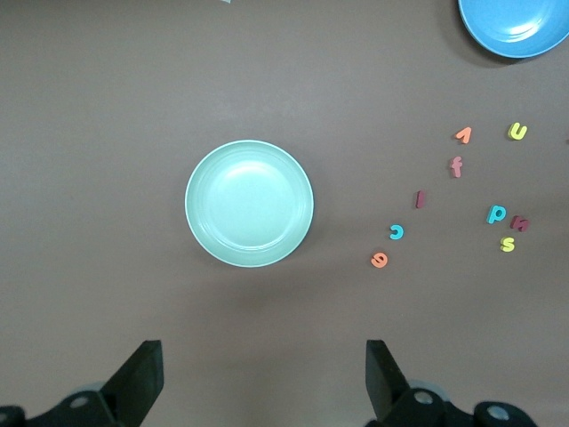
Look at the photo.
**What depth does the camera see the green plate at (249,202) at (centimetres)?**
54.8 cm

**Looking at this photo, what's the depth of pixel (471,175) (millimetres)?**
563 mm

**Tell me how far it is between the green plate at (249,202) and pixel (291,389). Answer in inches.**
13.4 in

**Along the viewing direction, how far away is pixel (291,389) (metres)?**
0.609 m

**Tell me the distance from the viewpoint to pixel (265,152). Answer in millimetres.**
529 mm

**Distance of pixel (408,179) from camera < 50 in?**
yes

